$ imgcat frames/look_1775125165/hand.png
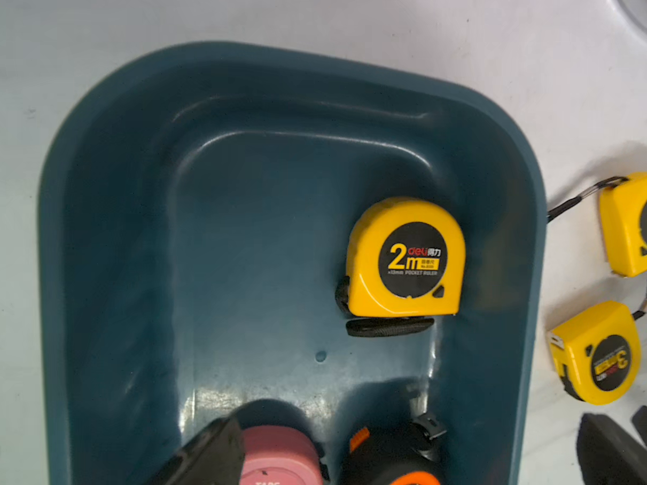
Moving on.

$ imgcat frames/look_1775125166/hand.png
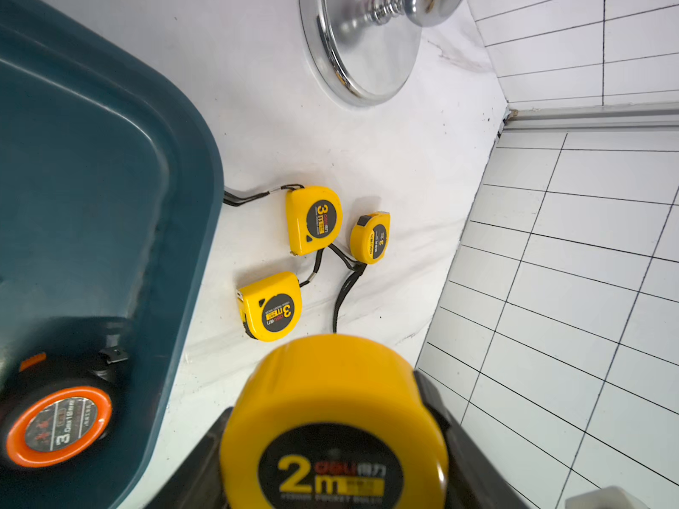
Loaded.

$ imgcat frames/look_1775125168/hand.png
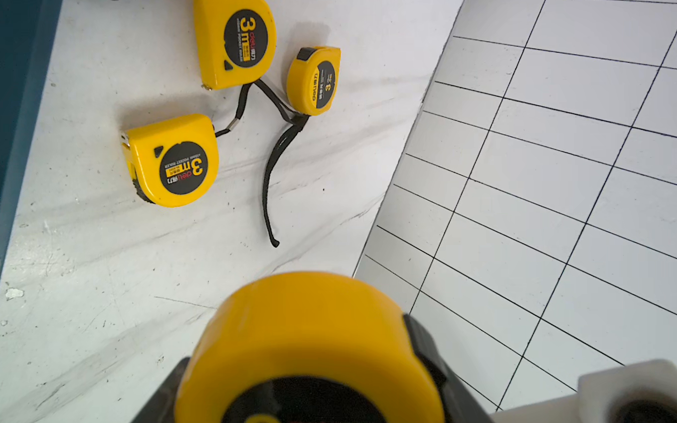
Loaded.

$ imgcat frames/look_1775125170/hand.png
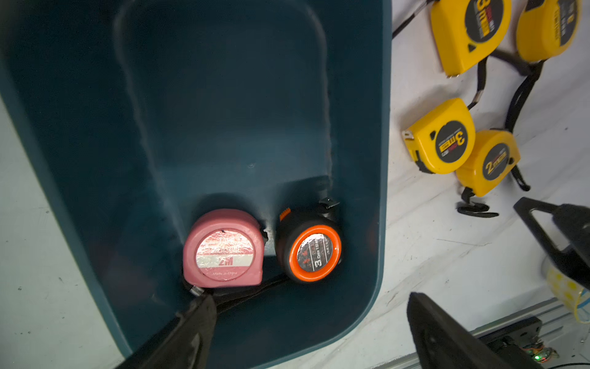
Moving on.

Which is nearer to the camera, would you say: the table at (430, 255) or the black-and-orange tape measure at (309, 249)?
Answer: black-and-orange tape measure
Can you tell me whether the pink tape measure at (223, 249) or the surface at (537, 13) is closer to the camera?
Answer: pink tape measure at (223, 249)
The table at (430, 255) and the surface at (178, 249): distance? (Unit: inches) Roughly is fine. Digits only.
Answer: 11
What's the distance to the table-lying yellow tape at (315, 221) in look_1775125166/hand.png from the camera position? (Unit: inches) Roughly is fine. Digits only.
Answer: 11
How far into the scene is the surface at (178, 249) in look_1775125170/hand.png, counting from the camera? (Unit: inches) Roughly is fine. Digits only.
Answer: 7
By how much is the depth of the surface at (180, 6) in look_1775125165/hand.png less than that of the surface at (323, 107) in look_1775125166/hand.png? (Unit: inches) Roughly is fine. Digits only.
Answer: 5
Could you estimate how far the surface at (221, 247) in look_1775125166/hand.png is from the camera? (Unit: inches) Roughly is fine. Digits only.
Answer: 9
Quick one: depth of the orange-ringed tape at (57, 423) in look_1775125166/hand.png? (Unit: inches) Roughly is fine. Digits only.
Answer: 6
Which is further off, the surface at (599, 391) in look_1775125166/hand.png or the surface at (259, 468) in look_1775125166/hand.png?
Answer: surface at (599, 391) in look_1775125166/hand.png
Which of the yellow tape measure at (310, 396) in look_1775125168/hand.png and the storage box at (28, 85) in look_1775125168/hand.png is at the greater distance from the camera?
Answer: storage box
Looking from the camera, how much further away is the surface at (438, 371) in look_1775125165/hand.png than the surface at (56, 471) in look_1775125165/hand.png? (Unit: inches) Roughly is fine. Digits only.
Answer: 3
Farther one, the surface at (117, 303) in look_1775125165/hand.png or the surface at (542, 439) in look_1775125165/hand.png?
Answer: surface at (542, 439) in look_1775125165/hand.png
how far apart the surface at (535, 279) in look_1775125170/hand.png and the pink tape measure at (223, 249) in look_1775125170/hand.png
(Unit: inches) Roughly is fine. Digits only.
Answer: 19
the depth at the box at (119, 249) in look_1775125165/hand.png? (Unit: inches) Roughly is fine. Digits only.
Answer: 6
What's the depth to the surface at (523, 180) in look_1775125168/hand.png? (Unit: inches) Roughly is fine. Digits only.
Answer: 22
